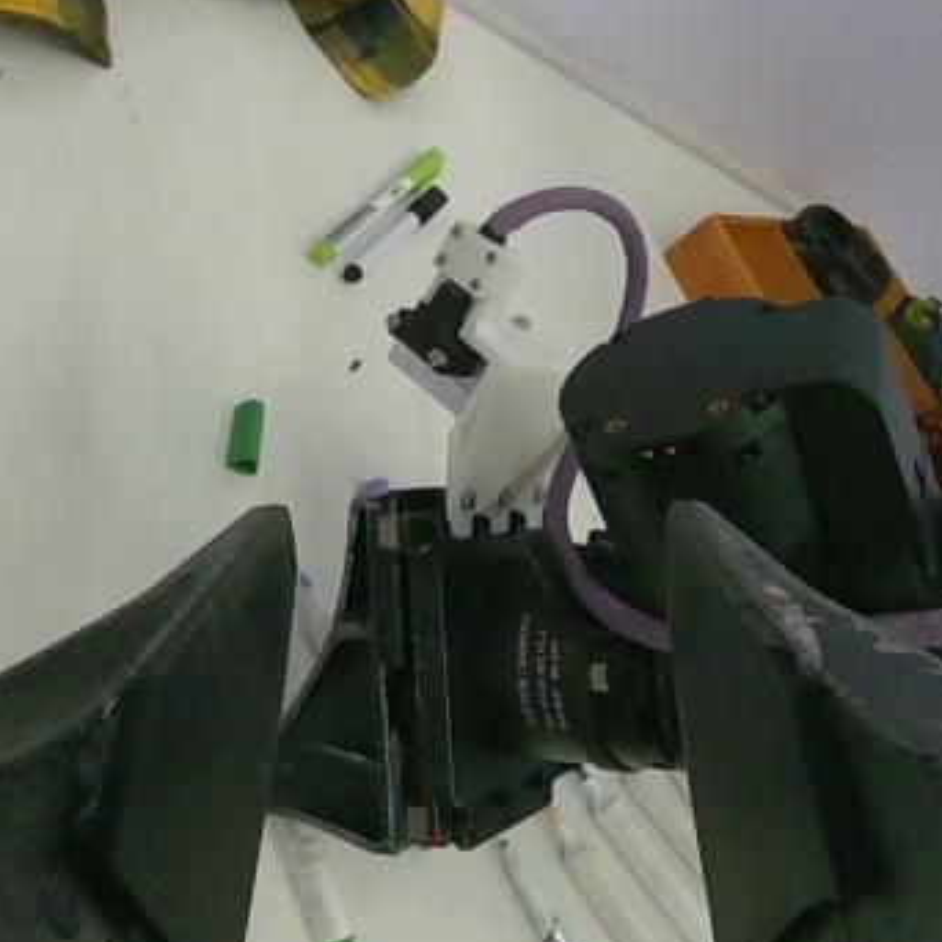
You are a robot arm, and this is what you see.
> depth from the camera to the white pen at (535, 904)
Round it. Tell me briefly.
That's 0.41 metres.
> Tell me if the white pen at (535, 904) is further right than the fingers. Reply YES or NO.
YES
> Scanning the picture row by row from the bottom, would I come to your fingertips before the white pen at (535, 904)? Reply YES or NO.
NO.
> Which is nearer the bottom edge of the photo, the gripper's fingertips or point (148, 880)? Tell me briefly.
Point (148, 880) is nearer the bottom of the photo than the gripper's fingertips.
